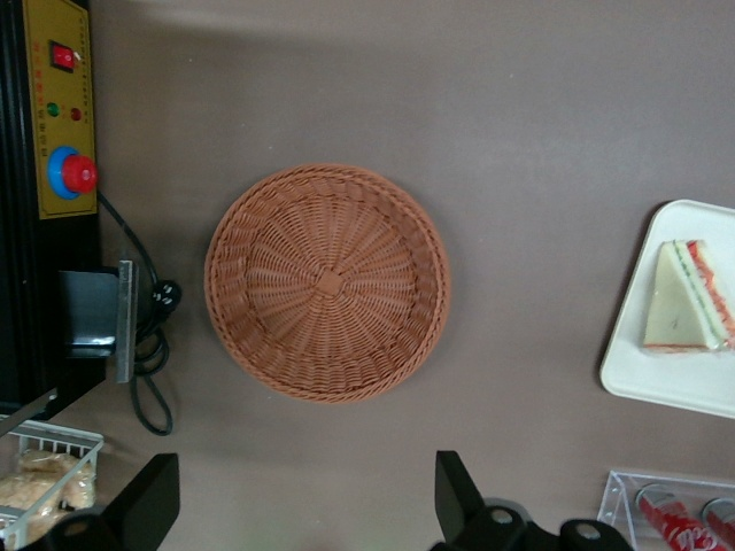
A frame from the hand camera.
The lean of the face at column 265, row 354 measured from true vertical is 39 deg.
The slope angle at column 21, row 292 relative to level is 56 deg.
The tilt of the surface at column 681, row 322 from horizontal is 88 deg.
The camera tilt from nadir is 12 deg.
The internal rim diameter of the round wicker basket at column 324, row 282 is 0.27 m.
